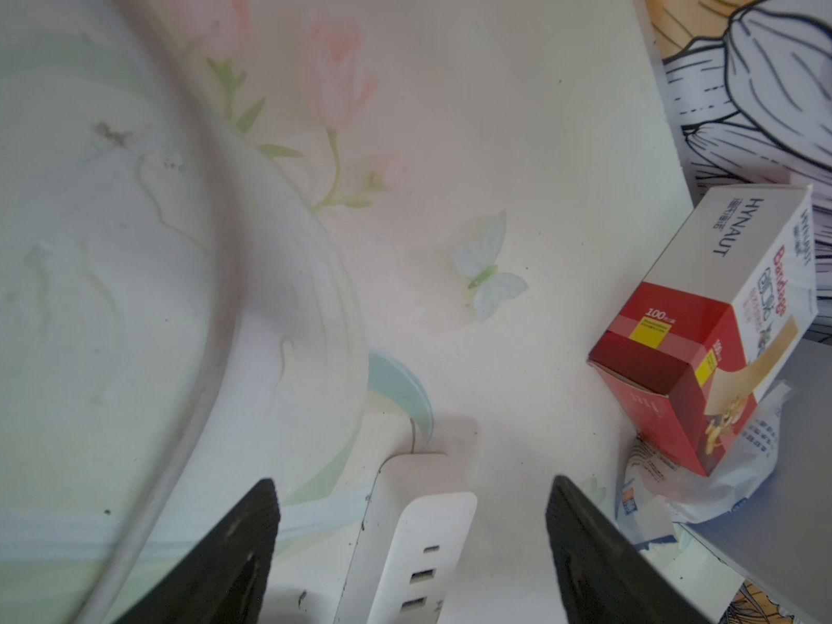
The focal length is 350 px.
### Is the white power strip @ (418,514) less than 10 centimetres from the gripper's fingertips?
yep

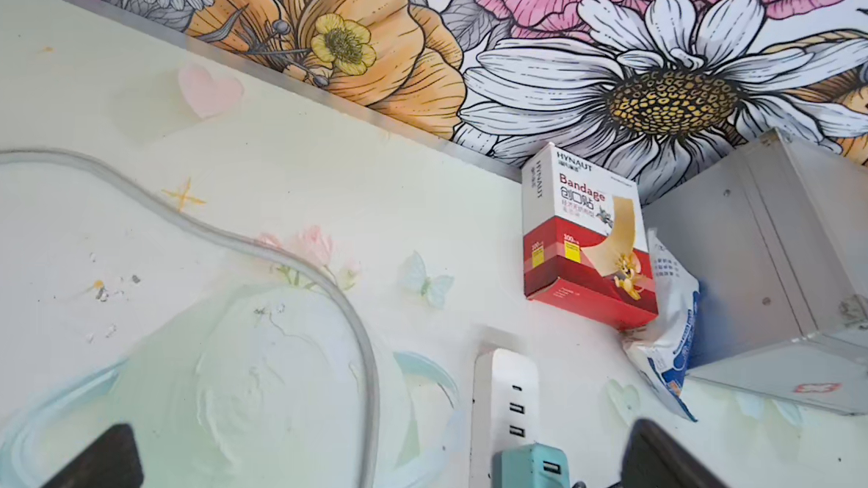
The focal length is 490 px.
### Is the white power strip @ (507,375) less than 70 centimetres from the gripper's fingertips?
yep

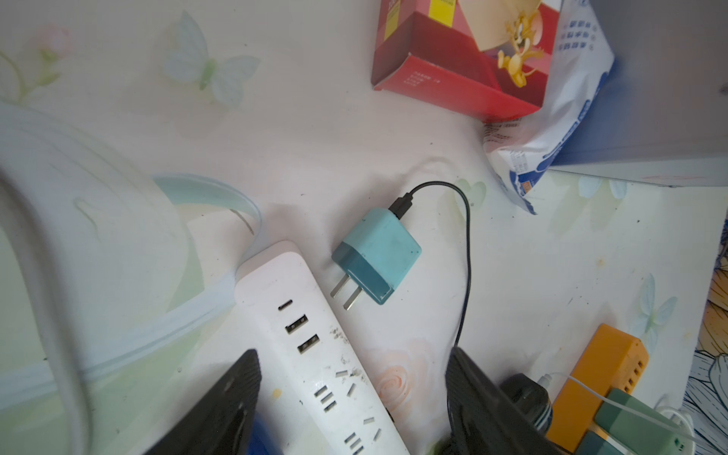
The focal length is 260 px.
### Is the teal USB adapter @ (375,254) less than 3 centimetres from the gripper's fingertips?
nope

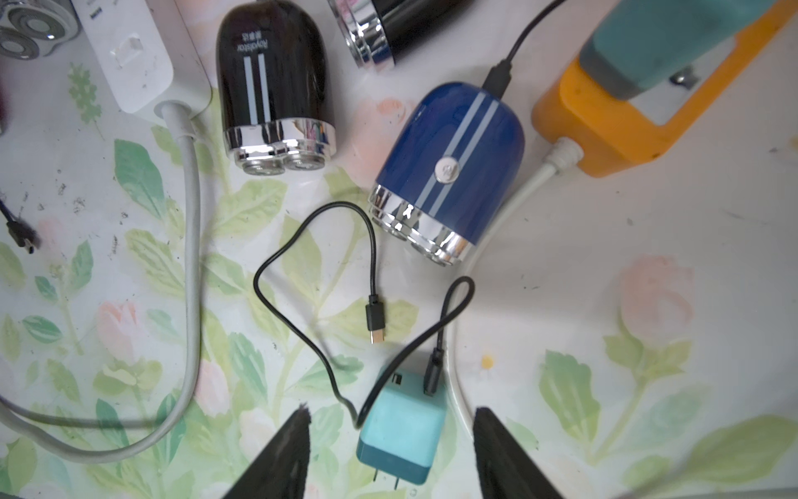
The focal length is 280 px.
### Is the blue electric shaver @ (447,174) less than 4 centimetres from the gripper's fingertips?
nope

